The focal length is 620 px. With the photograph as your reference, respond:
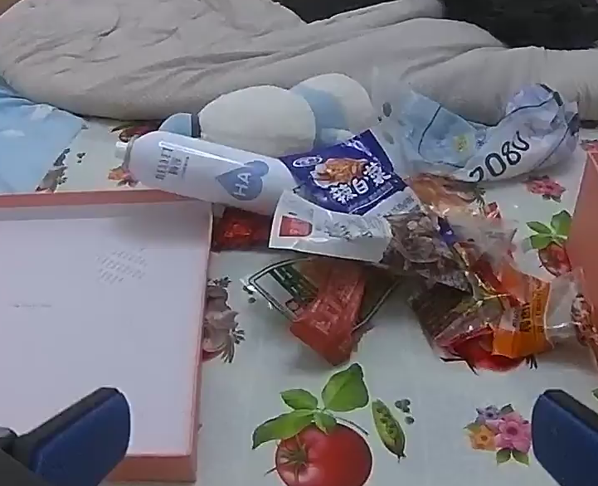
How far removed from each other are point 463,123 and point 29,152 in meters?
0.590

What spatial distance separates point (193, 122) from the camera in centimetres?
68.0

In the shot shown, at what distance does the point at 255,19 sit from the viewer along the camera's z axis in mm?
1049

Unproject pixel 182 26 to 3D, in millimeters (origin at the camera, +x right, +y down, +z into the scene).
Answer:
(-214, -390, 1066)

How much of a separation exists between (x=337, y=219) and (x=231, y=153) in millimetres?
137

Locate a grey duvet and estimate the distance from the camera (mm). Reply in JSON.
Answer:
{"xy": [250, 53], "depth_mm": 884}

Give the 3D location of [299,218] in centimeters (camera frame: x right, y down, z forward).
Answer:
(0.0, -2.1, 52.5)

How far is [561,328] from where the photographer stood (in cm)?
48.7

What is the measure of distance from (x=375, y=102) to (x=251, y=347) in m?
0.385

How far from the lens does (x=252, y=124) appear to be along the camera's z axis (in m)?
0.652

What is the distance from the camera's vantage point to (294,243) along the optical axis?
0.489 metres

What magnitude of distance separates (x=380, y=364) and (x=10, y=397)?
307 mm

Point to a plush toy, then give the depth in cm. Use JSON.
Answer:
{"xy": [277, 114], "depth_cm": 66.4}

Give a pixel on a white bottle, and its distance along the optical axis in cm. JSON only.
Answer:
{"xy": [199, 170], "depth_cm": 60.3}

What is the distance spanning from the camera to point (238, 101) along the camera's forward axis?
0.670m

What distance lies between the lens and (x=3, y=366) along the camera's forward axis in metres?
0.484

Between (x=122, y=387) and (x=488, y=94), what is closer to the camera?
(x=122, y=387)

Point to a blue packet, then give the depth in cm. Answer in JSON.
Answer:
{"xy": [346, 183], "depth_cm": 61.6}

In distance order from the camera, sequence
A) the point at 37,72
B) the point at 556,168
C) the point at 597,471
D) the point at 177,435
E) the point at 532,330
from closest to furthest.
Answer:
the point at 597,471 → the point at 177,435 → the point at 532,330 → the point at 556,168 → the point at 37,72

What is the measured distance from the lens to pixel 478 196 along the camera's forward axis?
713 mm

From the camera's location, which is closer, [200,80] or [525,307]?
[525,307]
